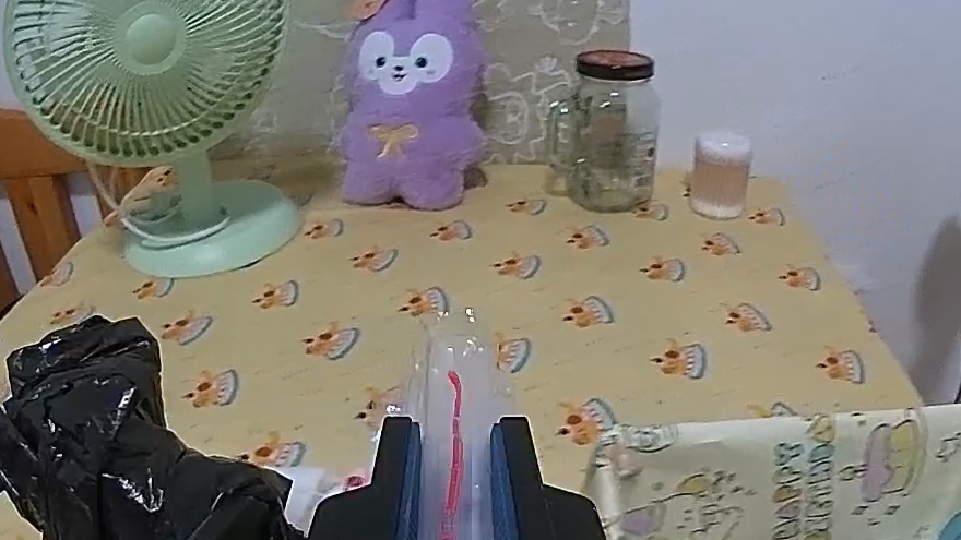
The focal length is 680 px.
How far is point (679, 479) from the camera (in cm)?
23.4
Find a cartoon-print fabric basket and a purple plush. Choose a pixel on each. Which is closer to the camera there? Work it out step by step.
Cartoon-print fabric basket: at (957, 486), depth ~ 23.0 cm
Purple plush: at (411, 136), depth ~ 60.5 cm
Compare the depths: 23.0 < 60.5
Answer: cartoon-print fabric basket
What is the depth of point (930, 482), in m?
0.230
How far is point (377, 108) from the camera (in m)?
0.608
